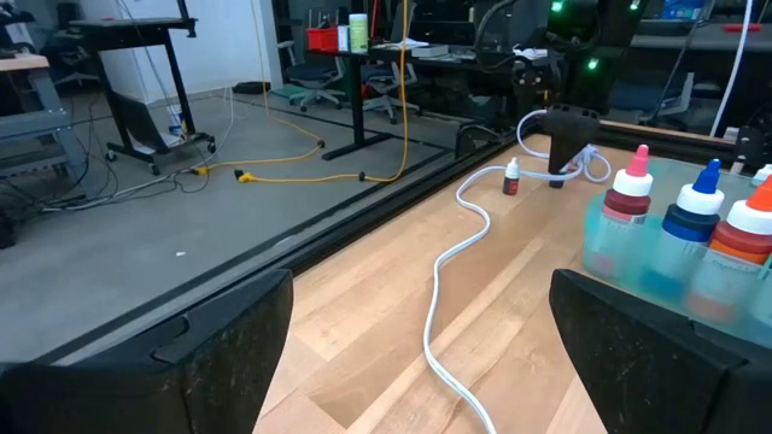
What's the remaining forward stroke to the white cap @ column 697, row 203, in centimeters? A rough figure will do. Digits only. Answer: 19
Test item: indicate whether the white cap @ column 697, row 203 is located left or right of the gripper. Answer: right
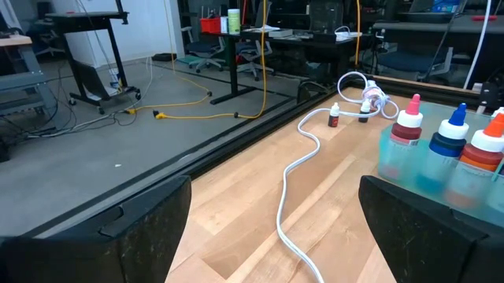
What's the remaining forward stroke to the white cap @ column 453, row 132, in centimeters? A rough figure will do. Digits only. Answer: 19
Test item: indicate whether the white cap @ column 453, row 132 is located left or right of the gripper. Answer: right
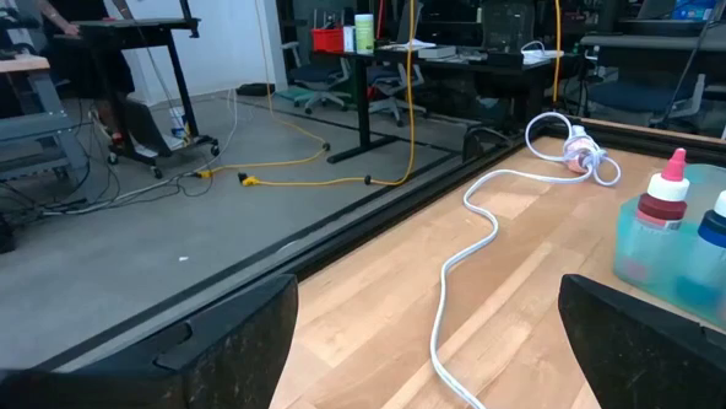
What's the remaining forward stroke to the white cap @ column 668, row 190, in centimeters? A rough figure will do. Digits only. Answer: 21
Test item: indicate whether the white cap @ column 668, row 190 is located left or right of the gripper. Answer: right
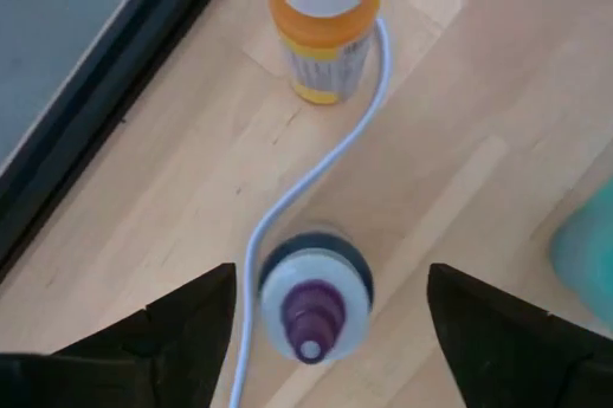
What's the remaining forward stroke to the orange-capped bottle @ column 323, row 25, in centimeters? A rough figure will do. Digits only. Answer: 2
